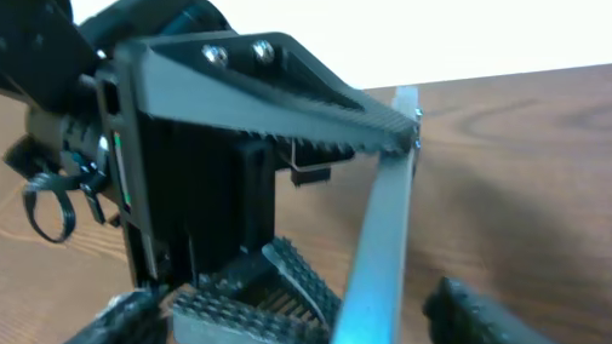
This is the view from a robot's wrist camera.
Point 81,230 lies at roughly 0.606 metres from the camera.
The z-distance from the camera to point 239,87 is 0.105 metres.
Point 499,167 lies at roughly 0.408 metres from the camera.
From where the picture was taken, point 182,320 is about 0.148 metres away.
Of point 281,10 and point 52,24, the camera is closer to point 52,24.
